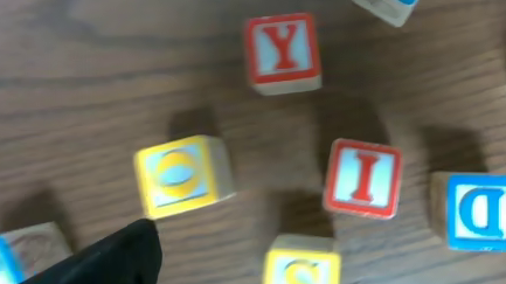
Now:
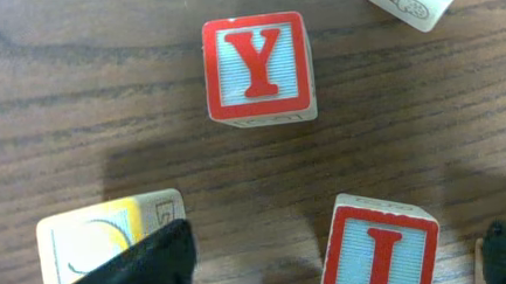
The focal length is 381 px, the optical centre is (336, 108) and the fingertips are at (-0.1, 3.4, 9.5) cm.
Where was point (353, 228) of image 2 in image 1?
[346, 153]
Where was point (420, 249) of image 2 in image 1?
[390, 167]
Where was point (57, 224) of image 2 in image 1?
[151, 155]
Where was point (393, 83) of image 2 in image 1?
[375, 64]
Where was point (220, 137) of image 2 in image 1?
[251, 102]
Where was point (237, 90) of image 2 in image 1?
[270, 64]
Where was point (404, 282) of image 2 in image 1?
[380, 188]
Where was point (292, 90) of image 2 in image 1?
[306, 65]
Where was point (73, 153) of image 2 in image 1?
[146, 114]
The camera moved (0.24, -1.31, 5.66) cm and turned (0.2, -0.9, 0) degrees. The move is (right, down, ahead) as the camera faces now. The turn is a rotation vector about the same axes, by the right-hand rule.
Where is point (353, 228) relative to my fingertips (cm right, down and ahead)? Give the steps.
Match in image 1: (346, 153)
Lens distortion: small
Without the rotation = (346, 153) rotated by (-0.2, 0.9, 0) degrees = (352, 154)
Parallax in y = 154 - 228 = -74 px
Pixels from centre = 154 - 108 = 46 px
Depth = (focal length * move down - pixels from centre * move ahead) / parallax = (381 * (-1.31) - 46 * 5.66) / (-74) = (-499.11 - 260.36) / (-74) = -759.47 / (-74) = 10.3 cm
Right of the camera = (x - centre x) * depth / focal length = (353 - 336) * 10.3 / 381 = 0.5 cm
Down from the camera = (y - centre y) * depth / focal length = (228 - 108) * 10.3 / 381 = 3.2 cm
From the fingertips = (right, down, depth) - fingertips = (0.5, 3.2, 10.3) - (-0.1, 3.4, 9.5) = (0.6, -0.2, 0.8) cm
Between the fingers? maybe
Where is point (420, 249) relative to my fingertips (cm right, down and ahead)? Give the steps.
Match in image 1: (390, 167)
Lens distortion: small
Without the rotation = (390, 167) rotated by (-0.2, 0.9, 0) degrees = (396, 169)
Parallax in y = 169 - 249 = -80 px
Pixels from centre = 169 - 108 = 61 px
Depth = (focal length * move down - pixels from centre * move ahead) / parallax = (381 * (-1.31) - 61 * 5.66) / (-80) = (-499.11 - 345.26) / (-80) = -844.37 / (-80) = 10.6 cm
Right of the camera = (x - centre x) * depth / focal length = (420 - 336) * 10.6 / 381 = 2.3 cm
Down from the camera = (y - centre y) * depth / focal length = (249 - 108) * 10.6 / 381 = 3.9 cm
From the fingertips = (right, down, depth) - fingertips = (2.3, 3.9, 10.6) - (-0.1, 3.4, 9.5) = (2.4, 0.5, 1.1) cm
Between the fingers? maybe
